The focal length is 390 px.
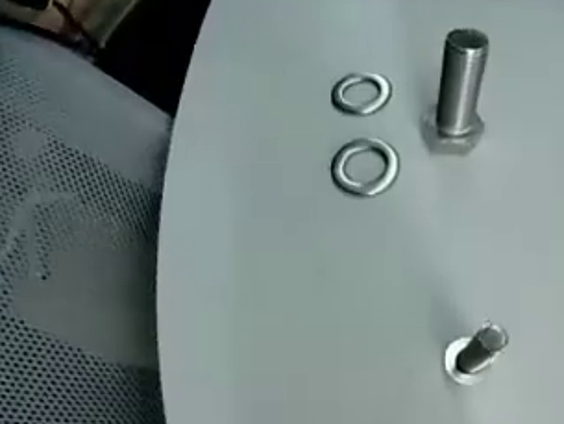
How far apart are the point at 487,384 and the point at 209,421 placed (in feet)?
0.43

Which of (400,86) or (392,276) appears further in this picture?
(400,86)

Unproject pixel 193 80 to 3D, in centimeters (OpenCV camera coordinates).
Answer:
(-7.5, -10.1, 28.9)

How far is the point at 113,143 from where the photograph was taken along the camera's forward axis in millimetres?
249

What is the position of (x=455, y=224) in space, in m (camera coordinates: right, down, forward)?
(0.082, 0.005, 0.174)

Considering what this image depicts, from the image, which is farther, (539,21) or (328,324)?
(539,21)

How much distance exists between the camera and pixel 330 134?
8.72 inches

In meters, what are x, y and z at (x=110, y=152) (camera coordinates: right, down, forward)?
(-0.121, -0.043, 0.249)

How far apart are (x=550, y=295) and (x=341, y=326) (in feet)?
0.32

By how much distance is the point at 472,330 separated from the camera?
149 mm

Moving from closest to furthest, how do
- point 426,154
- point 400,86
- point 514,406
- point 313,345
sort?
1. point 514,406
2. point 313,345
3. point 426,154
4. point 400,86

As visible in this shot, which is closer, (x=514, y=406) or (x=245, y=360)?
(x=514, y=406)

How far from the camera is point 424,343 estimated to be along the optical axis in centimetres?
15.3

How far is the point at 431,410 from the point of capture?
139 millimetres

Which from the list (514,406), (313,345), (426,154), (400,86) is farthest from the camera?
(400,86)

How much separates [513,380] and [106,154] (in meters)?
0.27

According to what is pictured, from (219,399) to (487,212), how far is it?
0.16m

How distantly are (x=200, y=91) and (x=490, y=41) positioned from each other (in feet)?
0.68

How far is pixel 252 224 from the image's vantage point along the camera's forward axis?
0.682 feet

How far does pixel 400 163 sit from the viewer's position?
19.9cm

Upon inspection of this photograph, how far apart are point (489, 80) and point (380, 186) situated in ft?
0.35

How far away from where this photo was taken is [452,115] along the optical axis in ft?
0.57

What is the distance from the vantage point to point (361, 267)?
0.585 ft
